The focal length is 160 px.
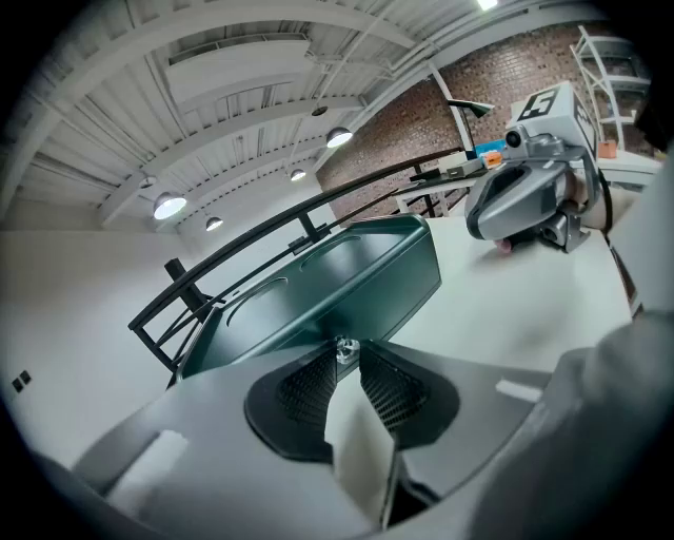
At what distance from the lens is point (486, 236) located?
0.338 feet

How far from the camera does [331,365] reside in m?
0.097

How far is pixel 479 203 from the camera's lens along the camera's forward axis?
0.107m

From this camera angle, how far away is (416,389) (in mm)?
55

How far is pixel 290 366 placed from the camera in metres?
0.071

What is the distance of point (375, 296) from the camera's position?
133mm

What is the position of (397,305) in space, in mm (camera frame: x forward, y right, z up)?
(146, 56, -36)

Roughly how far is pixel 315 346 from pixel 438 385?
0.073 meters

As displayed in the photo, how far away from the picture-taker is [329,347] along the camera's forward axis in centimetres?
9.8

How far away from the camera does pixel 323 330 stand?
11.7 centimetres

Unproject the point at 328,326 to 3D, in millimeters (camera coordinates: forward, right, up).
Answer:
(118, -9, -45)

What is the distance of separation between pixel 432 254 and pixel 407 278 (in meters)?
0.045

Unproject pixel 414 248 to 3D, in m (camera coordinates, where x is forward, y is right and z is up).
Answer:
(0.145, 0.073, 0.019)

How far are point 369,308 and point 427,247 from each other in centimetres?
8.9

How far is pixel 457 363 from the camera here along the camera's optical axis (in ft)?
0.199

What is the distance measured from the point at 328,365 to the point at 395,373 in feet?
0.151

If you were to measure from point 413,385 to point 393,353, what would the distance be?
0.025 meters
